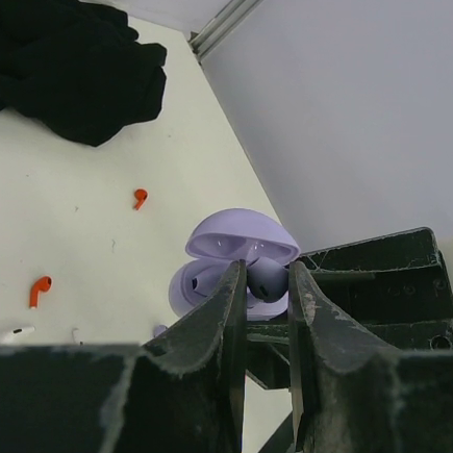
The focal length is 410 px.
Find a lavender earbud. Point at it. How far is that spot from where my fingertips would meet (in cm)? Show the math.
Where the fingertips would meet: pixel (267, 270), depth ≈ 14.9 cm
Lavender earbud: pixel (268, 282), depth ≈ 14.5 cm
Forward = object depth − fingertip depth = 14.5 − 14.9 = -0.4 cm
Right of the fingertips ≈ 0.0 cm
Down from the fingertips ≈ 0.4 cm
Straight-line distance = √(forward² + right² + down²) = √((-0.4)² + 0.0² + 0.4²) = 0.6 cm
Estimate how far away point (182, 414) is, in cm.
5.0
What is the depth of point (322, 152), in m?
0.798
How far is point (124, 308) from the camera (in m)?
0.454
